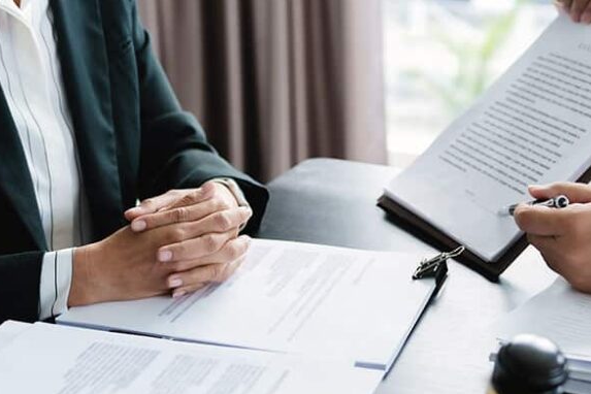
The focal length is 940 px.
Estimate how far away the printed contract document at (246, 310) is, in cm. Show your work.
Edges: (60, 315), (395, 360)
Actual size ≈ 34.2 cm
Apparent size = sqrt((395 - 60)^2 + (360 - 315)^2) = 338 px
Distance from the camera = focal length * actual size / apparent size = 940 * 34.2 / 338 = 95.1 cm
